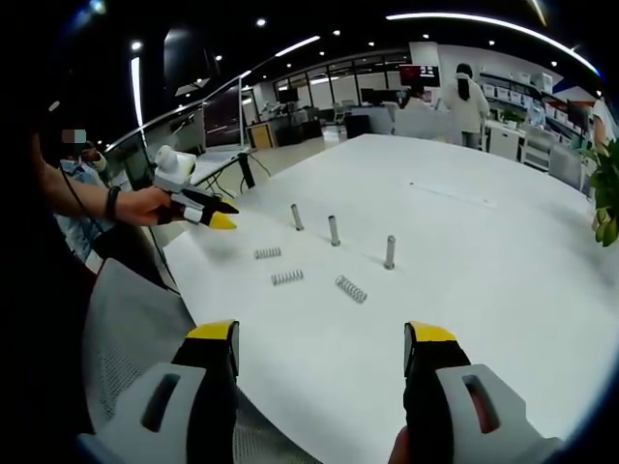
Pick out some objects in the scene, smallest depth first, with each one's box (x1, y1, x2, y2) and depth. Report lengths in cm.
metal spring: [336, 276, 368, 304], 27.1 cm
metal bolt: [384, 236, 396, 270], 27.5 cm
metal spring: [272, 270, 304, 286], 32.7 cm
metal bolt: [329, 216, 340, 246], 36.3 cm
metal spring: [254, 246, 281, 259], 38.6 cm
black monitor: [374, 90, 400, 102], 425.8 cm
black monitor: [361, 88, 376, 104], 433.5 cm
black monitor: [279, 89, 299, 103], 441.1 cm
gray mesh chair: [333, 100, 355, 124], 483.0 cm

